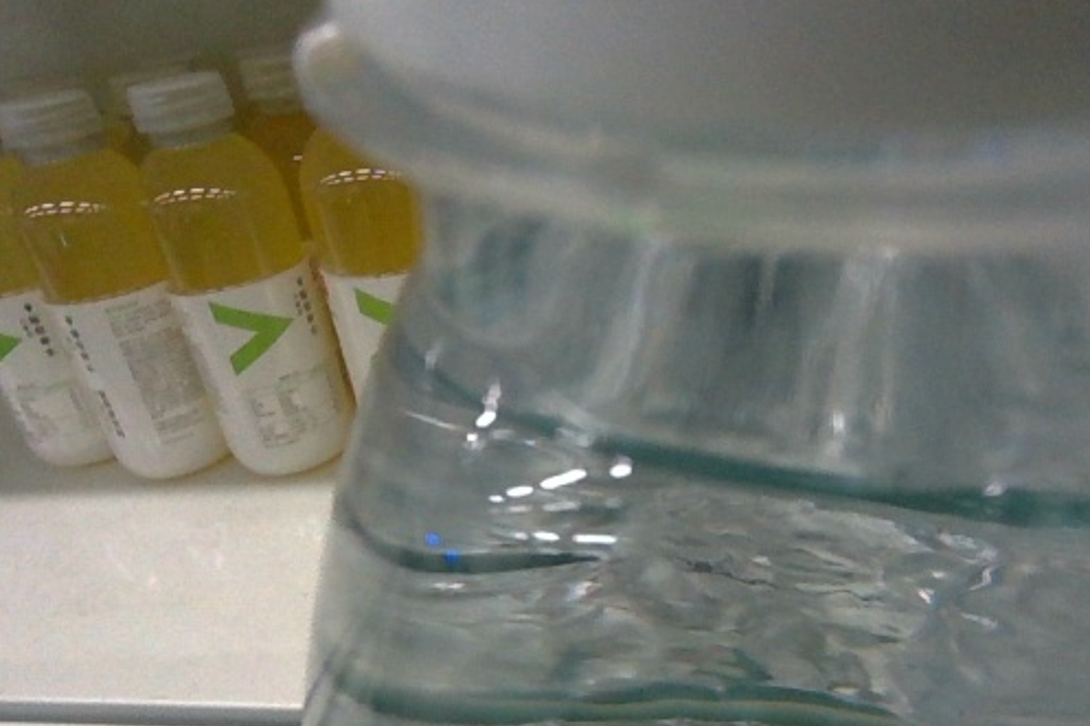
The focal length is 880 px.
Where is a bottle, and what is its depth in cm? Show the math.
Pixel: (80, 200)
Edges: (45, 95), (167, 476)
Apparent size = sqrt((167 - 45)**2 + (476 - 95)**2) = 400 px
Real size ~ 17.9 cm
Depth = focal length * real size / apparent size = 880 * 17.9 / 400 = 39.4 cm
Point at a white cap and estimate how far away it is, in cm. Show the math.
Pixel: (178, 101)
Edges: (131, 113), (228, 92)
Apparent size = sqrt((228 - 131)**2 + (113 - 92)**2) = 99 px
Real size ~ 4.0 cm
Depth = focal length * real size / apparent size = 880 * 4.0 / 99 = 35.6 cm
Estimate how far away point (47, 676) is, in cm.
33.6
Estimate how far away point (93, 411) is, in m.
0.43
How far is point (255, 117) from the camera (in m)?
0.40
